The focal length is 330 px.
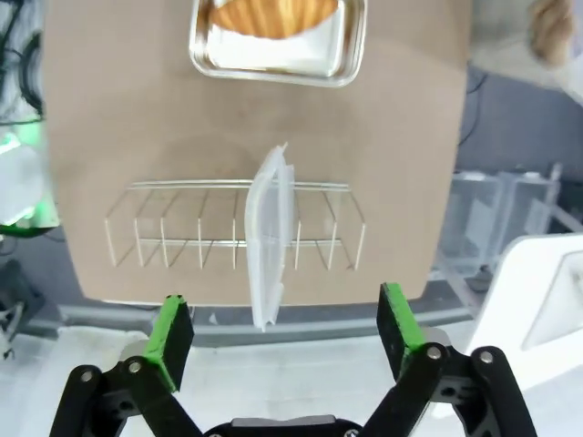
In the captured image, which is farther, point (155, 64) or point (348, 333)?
point (348, 333)

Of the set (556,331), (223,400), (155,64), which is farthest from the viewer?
(223,400)

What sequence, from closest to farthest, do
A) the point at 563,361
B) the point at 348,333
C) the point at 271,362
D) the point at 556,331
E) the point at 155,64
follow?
1. the point at 155,64
2. the point at 556,331
3. the point at 563,361
4. the point at 271,362
5. the point at 348,333

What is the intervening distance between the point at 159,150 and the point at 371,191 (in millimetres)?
298

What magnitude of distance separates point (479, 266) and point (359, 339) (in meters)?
0.781

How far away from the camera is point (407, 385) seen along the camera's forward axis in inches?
3.11

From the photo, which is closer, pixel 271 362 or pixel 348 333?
pixel 271 362

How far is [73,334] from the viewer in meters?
1.686

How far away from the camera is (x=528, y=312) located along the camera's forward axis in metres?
0.637

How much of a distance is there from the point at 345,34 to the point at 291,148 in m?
0.166

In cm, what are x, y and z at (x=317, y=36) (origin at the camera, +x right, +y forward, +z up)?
(2.8, 36.7, 23.4)

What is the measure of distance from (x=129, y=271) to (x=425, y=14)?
588 mm

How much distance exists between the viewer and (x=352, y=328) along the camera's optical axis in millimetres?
1802

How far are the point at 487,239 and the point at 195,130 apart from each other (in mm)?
1602

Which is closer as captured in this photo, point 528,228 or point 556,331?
point 556,331

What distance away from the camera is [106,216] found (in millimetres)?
448

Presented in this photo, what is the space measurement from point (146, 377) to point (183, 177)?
0.383 m

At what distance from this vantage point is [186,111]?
39.7 centimetres

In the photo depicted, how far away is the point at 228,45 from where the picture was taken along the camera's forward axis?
0.365 meters

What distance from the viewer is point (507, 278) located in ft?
1.895

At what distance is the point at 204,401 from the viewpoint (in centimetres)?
138.3

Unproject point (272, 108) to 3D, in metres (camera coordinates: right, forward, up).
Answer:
(-0.029, 0.404, 0.148)

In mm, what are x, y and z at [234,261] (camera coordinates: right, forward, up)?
(-91, 489, -56)
